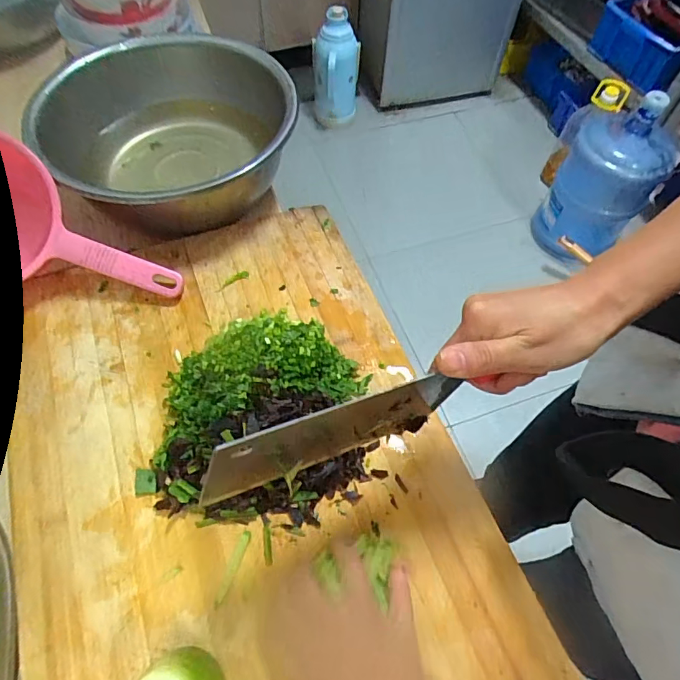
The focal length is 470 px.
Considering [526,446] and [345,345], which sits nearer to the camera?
[345,345]

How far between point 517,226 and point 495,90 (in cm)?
70.7

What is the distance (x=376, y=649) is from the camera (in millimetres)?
326

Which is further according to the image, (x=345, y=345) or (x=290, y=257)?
(x=290, y=257)

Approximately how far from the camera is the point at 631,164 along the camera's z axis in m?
1.224

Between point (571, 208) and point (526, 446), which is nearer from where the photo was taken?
point (526, 446)

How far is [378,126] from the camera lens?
170.5 cm

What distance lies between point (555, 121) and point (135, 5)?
161.7 centimetres

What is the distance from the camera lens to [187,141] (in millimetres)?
591

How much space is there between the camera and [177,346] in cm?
45.1

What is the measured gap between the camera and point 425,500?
391 mm

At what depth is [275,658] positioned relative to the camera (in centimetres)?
32.8

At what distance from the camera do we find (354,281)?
1.638ft

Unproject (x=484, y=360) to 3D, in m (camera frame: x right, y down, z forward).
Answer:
(0.078, 0.011, 0.253)

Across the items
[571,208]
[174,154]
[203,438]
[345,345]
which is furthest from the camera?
[571,208]

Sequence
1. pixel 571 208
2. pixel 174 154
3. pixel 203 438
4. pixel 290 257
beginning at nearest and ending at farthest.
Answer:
pixel 203 438
pixel 290 257
pixel 174 154
pixel 571 208

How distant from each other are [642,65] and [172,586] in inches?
69.87

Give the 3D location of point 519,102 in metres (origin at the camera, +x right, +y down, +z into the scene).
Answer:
(0.702, -0.929, 1.821)

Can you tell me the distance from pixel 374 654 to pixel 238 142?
561 millimetres

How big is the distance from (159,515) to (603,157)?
54.50 inches

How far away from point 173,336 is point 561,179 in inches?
53.82

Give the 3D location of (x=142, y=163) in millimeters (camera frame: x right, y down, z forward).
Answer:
(-245, -219, 578)

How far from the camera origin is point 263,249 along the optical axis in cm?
51.2
